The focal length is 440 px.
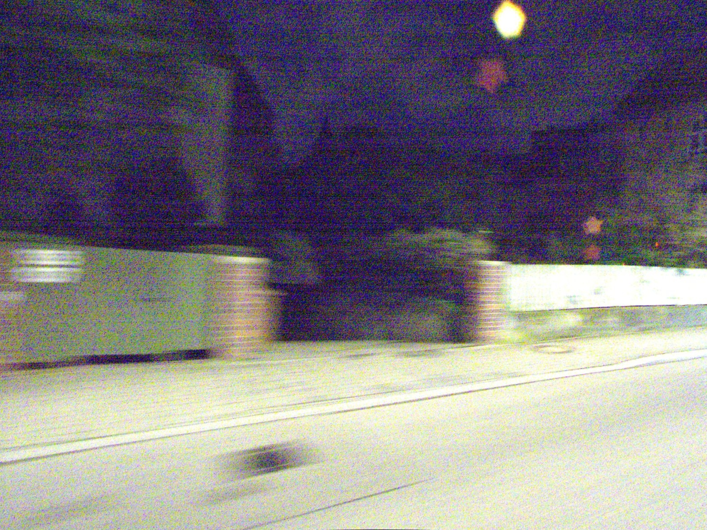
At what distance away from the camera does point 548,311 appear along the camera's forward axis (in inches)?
355

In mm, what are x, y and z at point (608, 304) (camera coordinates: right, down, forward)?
(6107, 903, 10014)

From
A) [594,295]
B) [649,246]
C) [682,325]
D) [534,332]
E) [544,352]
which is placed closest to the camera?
[544,352]

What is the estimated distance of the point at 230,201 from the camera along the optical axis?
22.4 m

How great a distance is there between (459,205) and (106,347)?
35.4 feet

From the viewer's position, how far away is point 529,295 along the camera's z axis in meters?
8.91

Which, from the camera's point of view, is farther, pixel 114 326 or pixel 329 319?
pixel 329 319

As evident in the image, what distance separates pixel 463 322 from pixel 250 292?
15.6 feet

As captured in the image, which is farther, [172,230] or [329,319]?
[329,319]

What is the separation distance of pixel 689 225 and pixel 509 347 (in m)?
7.34

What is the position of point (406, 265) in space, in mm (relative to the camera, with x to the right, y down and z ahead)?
(1439, 17, 11519)

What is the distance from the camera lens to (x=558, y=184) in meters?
35.8

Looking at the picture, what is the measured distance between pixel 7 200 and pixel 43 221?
132cm

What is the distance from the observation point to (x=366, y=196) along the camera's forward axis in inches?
635

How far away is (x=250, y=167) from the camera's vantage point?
25435 mm

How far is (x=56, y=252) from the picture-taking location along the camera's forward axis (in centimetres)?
596

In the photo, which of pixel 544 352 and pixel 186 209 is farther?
pixel 186 209

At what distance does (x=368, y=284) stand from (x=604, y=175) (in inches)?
779

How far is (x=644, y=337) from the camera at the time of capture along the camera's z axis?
8.93 meters

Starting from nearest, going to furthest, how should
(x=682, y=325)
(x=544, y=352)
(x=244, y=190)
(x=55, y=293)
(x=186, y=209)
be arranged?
(x=55, y=293) < (x=544, y=352) < (x=682, y=325) < (x=186, y=209) < (x=244, y=190)

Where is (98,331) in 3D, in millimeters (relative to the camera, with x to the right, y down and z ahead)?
(-3438, 868, 6143)

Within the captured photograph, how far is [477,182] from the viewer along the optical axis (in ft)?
49.0

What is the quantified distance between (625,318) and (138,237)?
47.8 feet
